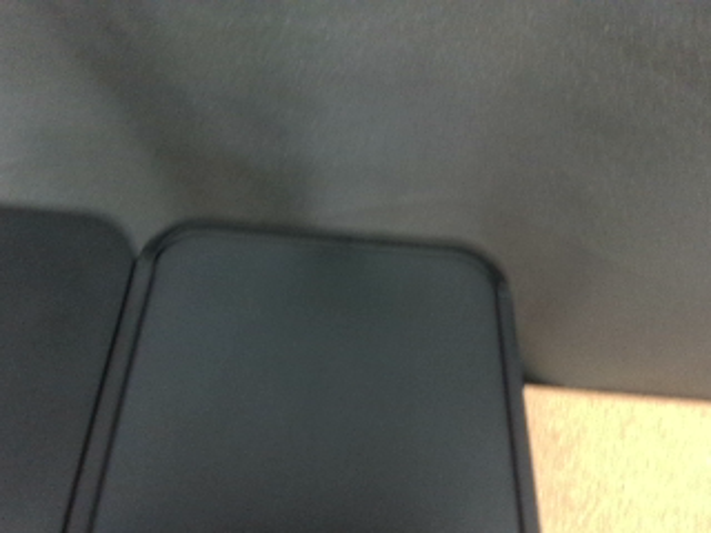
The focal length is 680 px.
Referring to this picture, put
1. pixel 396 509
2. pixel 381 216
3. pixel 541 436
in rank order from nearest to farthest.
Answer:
pixel 396 509
pixel 381 216
pixel 541 436

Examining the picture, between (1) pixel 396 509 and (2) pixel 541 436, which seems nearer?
(1) pixel 396 509

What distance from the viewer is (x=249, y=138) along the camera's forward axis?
326 millimetres

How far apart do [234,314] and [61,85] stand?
0.598 ft

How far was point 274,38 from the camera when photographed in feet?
0.903

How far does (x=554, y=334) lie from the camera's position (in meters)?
0.480

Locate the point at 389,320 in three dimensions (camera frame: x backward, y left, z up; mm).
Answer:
(-210, -7, -17)

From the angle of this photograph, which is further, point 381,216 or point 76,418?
point 381,216

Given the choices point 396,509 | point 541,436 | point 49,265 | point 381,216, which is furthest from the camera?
point 541,436

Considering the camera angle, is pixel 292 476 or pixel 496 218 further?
pixel 496 218

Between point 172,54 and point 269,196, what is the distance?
0.097 meters

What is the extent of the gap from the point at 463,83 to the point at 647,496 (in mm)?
364

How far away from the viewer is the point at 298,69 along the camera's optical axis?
0.946ft

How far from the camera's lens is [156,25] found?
278 millimetres

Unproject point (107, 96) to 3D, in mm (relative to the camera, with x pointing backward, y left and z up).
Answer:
(-327, 123, 81)

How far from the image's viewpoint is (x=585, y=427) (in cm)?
53.0

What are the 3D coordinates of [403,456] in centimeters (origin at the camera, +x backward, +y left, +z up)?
(-18.6, -1.0, -5.2)

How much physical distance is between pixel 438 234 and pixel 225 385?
23.7cm

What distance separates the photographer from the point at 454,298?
0.217 metres

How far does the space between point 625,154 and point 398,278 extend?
6.16 inches

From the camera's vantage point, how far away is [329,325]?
0.206 m

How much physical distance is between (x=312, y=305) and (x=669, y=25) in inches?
6.78

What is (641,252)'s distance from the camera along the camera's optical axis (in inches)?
14.53
